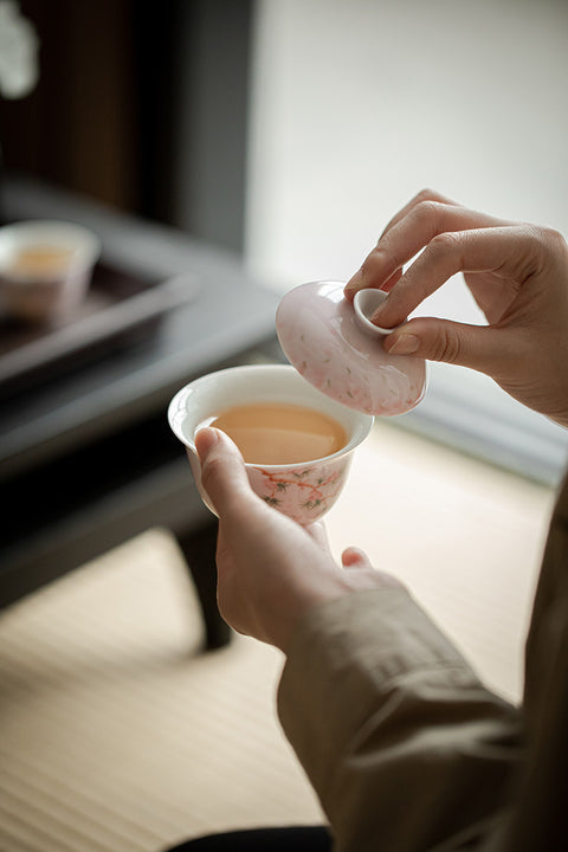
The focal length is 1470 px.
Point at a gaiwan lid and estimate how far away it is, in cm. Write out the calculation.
Position in the image: (347, 349)
Endpoints: (284, 296), (413, 407)
Size in pixels = sqrt((413 - 284)^2 + (407 - 296)^2) = 170 px
Actual size: about 7.6 cm
Distance from the camera = focal length * actual size / size in pixels = 1470 * 7.6 / 170 = 65.7 cm
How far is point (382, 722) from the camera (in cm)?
55.7
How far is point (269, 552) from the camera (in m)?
0.615
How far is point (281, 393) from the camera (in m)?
0.714
